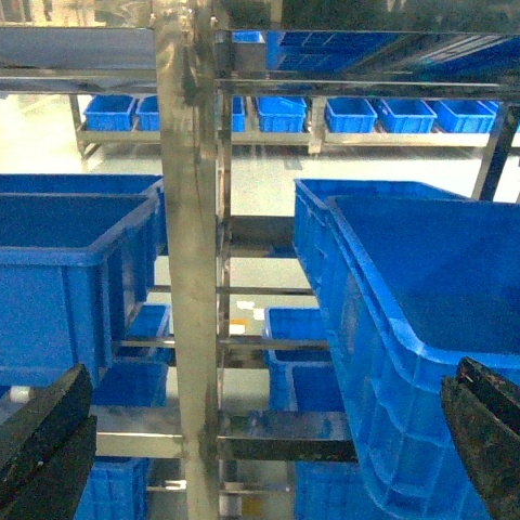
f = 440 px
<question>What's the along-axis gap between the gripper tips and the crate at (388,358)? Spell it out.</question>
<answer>Eighteen centimetres.</answer>
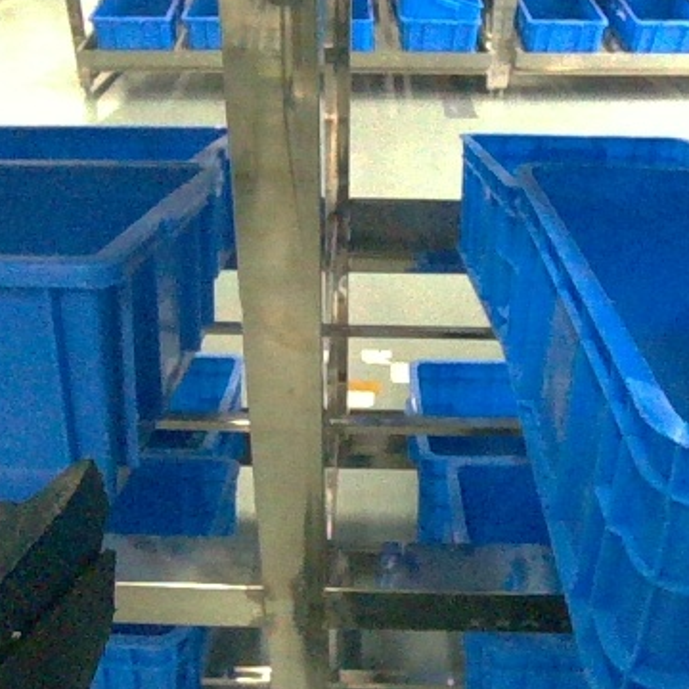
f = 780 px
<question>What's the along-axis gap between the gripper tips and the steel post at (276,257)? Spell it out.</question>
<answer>Twenty-three centimetres.</answer>
